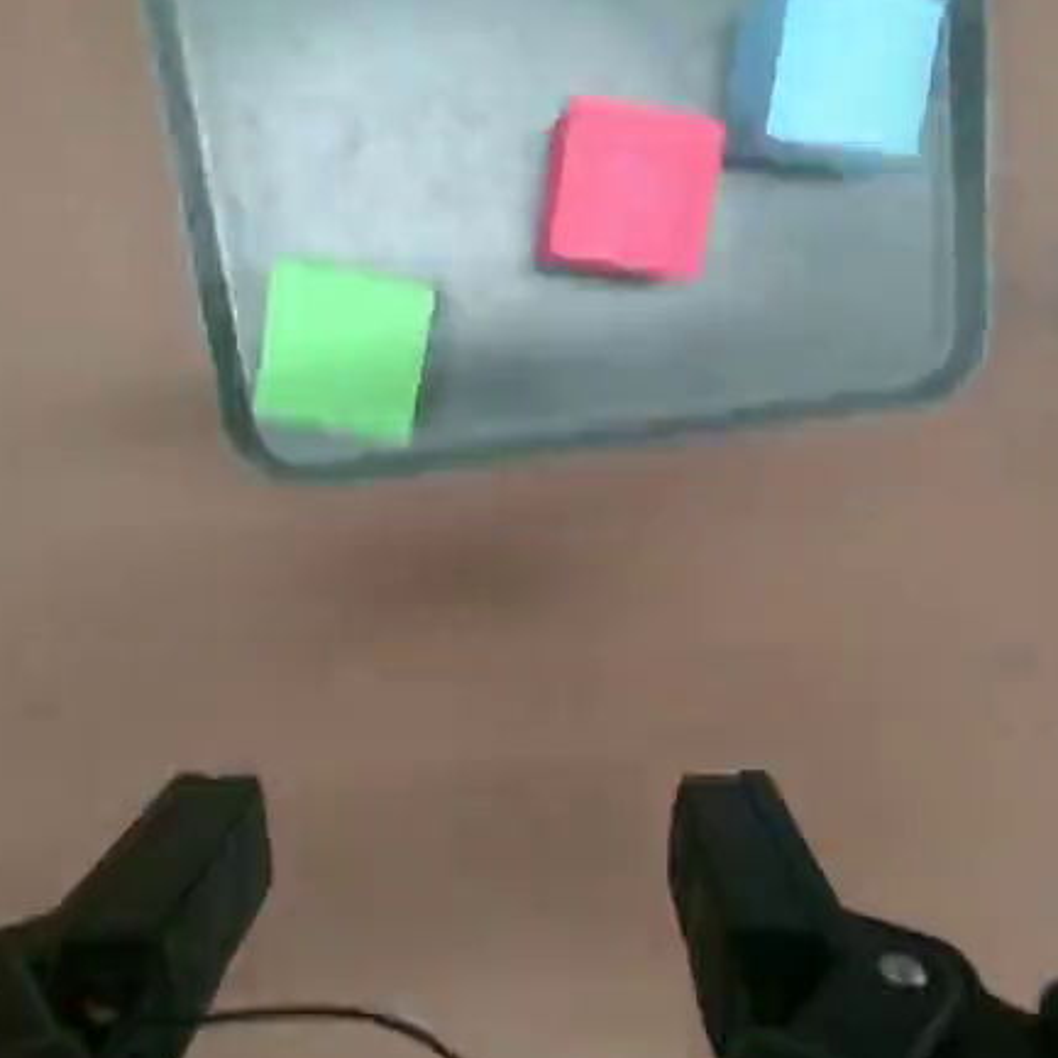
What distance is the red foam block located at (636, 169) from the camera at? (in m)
0.354

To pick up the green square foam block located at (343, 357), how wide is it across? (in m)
0.060

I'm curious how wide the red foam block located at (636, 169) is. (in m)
0.063

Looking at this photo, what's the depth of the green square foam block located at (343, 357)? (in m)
0.357

